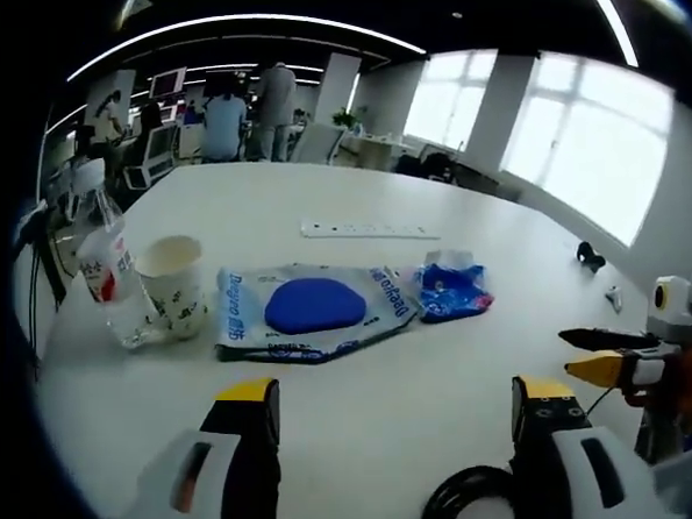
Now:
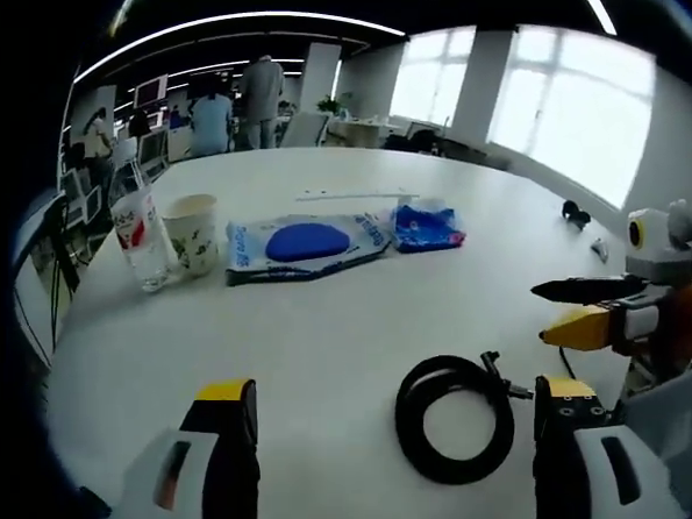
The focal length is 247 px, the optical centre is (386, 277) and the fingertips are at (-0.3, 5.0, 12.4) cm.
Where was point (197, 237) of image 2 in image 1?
[178, 300]
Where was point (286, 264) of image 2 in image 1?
[290, 340]
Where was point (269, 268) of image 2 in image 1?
[269, 345]
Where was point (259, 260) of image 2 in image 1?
[257, 329]
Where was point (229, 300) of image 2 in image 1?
[221, 376]
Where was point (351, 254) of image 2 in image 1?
[369, 328]
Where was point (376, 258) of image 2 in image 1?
[397, 333]
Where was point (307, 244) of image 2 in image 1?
[316, 311]
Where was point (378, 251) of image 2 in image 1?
[400, 326]
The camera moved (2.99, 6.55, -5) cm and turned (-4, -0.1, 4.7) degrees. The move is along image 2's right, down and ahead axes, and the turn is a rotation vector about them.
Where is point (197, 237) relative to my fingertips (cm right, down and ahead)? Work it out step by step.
In image 1: (178, 300)
Lens distortion: too large to triangulate
Depth ≈ 20.5 cm
Right of the camera ≈ -20.4 cm
Down from the camera ≈ -4.2 cm
From the fingertips = (right, down, depth) − fingertips = (-20.4, -4.2, 20.5) − (-0.3, 5.0, 12.4) = (-20.1, -9.2, 8.1) cm
Is that point where the fingertips would close? no
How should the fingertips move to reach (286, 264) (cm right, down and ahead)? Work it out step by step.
In image 1: (290, 340)
Lens distortion: too large to triangulate
Depth ≈ 27.2 cm
Right of the camera ≈ -11.7 cm
Down from the camera ≈ -1.5 cm
From the fingertips = (right, down, depth) − fingertips = (-11.7, -1.5, 27.2) − (-0.3, 5.0, 12.4) = (-11.4, -6.5, 14.8) cm
Is that point where the fingertips would close? no
